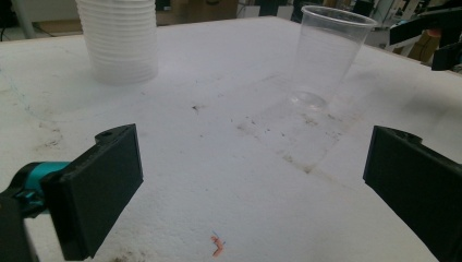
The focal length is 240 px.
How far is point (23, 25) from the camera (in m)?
1.335
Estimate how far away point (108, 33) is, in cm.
21.7
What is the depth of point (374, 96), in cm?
31.7
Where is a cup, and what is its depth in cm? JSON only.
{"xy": [118, 20], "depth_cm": 21.3}
